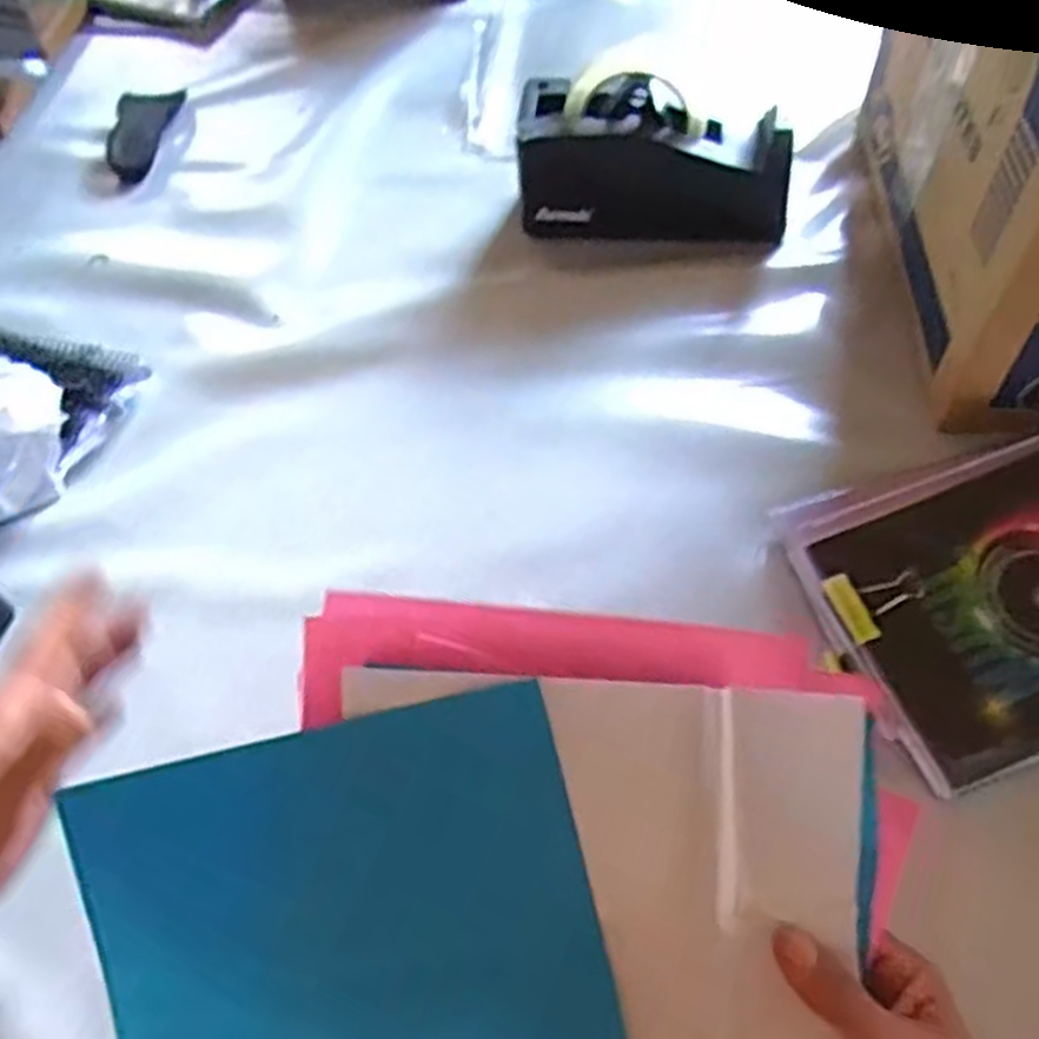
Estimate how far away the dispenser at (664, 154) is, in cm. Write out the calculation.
Opposite edges: (516, 152), (792, 161)
Real size ≈ 20.4 cm
Size in the image = √((792 - 516)² + (161 - 152)²) = 276 px
Focal length ≈ 940 px
Depth = focal length · real size / size in the image = 940 · 20.4 / 276 = 69.5 cm
